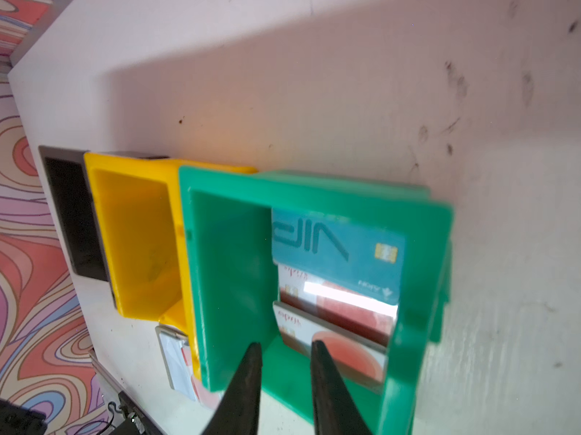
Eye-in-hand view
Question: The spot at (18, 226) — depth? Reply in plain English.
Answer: 586 millimetres.

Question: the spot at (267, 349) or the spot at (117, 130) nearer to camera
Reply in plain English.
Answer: The spot at (267, 349) is closer to the camera.

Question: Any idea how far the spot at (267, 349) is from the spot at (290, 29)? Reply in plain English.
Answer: ~228 millimetres

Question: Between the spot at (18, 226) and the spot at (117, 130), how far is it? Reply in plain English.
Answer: Around 544 millimetres, point to point.

